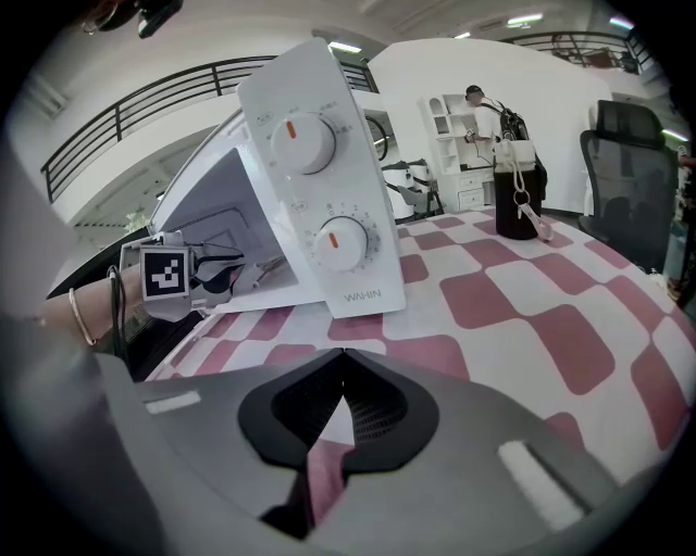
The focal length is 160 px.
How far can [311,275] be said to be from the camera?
184 millimetres

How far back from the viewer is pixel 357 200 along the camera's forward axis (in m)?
0.11

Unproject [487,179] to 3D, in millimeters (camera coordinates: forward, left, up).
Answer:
(1568, -1819, 1216)

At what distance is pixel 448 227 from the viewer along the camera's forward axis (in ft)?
1.02

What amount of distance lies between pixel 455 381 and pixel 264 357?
0.630 ft

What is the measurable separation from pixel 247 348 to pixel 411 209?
6.506 ft

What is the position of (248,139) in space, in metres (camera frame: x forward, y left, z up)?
(0.115, 0.094, 0.127)

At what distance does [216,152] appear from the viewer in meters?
0.12

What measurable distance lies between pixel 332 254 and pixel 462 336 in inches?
5.05

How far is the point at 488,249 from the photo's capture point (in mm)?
200

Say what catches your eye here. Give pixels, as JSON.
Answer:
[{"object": "dark bottle", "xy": [513, 197]}]

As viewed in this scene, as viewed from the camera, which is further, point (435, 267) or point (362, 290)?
point (435, 267)

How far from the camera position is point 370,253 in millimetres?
127

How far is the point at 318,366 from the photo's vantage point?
81 mm

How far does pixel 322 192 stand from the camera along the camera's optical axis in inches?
4.24

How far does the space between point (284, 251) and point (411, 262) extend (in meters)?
0.18

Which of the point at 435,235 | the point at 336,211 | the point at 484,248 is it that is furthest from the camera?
the point at 435,235

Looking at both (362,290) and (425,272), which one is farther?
(425,272)
